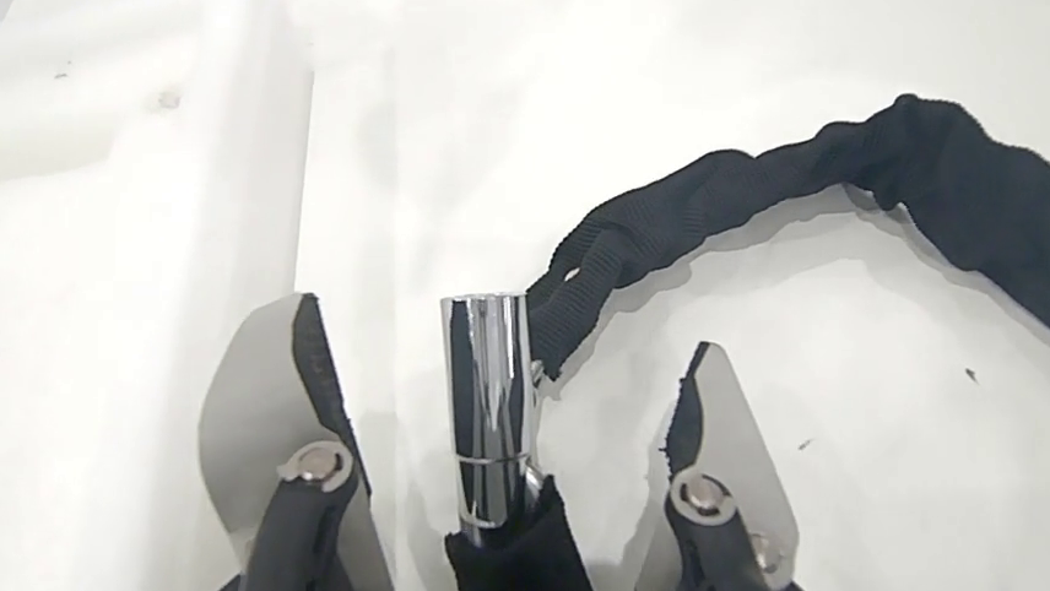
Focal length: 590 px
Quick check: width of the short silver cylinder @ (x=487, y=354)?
around 16 millimeters
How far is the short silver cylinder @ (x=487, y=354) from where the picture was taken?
around 113 millimeters
